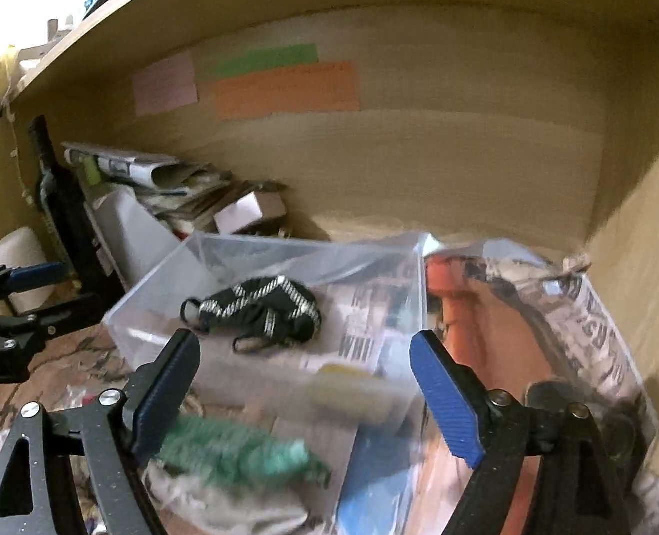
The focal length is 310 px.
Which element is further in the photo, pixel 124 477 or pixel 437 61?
pixel 437 61

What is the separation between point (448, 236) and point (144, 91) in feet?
1.725

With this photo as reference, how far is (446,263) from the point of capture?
399 mm

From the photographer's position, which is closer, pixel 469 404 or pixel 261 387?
pixel 469 404

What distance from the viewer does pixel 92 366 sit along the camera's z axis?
25.6 centimetres

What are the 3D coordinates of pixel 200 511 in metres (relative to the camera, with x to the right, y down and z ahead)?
(-0.070, 0.144, 0.126)

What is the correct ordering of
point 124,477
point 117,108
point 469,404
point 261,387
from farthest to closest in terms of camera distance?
1. point 117,108
2. point 261,387
3. point 469,404
4. point 124,477

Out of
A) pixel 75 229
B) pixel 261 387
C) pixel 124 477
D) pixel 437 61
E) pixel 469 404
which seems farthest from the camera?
pixel 75 229

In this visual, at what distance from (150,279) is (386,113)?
0.315 meters

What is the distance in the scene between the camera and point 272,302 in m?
0.310

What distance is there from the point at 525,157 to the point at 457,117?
96 millimetres

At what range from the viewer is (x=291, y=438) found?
208mm

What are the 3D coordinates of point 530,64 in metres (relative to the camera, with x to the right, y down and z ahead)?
(0.229, -0.218, 0.231)

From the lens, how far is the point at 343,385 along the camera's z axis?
177mm

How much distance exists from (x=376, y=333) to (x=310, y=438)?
0.130 metres

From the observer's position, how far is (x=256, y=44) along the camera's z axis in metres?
0.311

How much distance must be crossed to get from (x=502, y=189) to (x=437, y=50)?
0.179m

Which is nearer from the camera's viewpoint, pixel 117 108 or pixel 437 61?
pixel 437 61

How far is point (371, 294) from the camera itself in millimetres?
353

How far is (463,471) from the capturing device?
17.0cm

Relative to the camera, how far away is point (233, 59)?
0.329 m

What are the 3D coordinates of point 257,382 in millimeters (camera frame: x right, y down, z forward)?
(-48, 80, 199)

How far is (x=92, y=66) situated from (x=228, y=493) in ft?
1.612
